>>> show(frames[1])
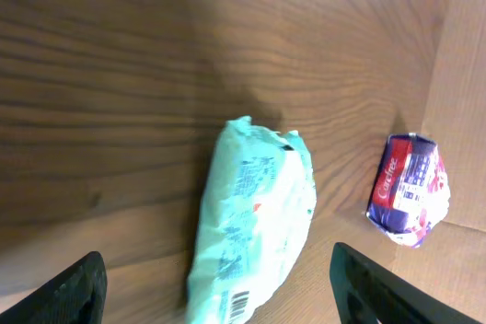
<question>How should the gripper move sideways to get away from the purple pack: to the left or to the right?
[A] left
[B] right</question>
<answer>[A] left</answer>
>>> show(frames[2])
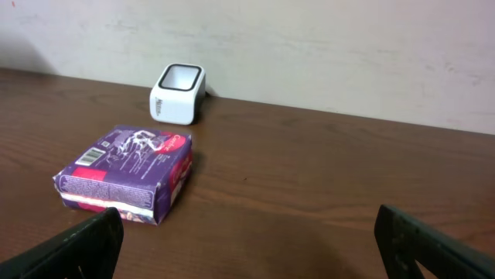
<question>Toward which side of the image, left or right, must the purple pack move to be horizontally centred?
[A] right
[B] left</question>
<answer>[A] right</answer>
